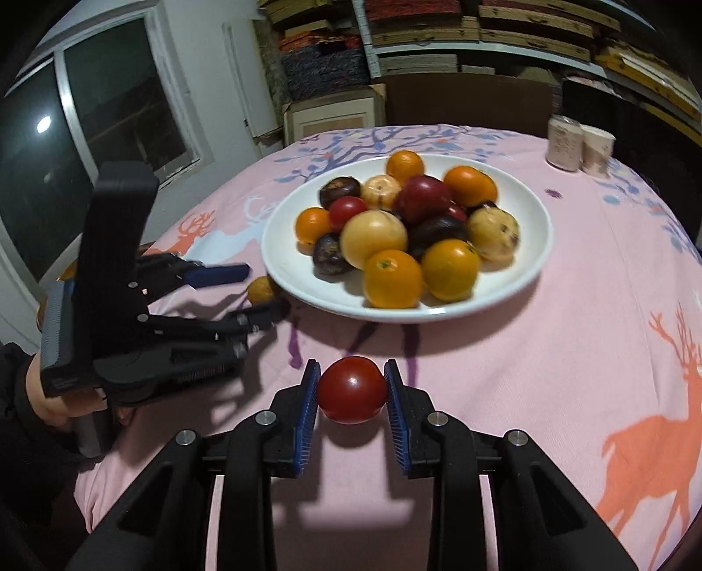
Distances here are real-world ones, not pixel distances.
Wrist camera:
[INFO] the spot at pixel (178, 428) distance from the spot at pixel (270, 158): 57.7 cm.
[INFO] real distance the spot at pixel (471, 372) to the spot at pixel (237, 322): 14.2 cm.
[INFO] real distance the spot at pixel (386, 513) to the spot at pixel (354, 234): 16.1 cm.
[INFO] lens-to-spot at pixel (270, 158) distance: 54.2 cm.
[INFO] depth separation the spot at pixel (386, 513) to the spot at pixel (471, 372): 4.4 cm.
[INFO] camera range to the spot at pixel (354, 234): 16.9 cm.
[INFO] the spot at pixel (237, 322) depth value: 15.2 cm.
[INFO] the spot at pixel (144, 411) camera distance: 15.9 cm.
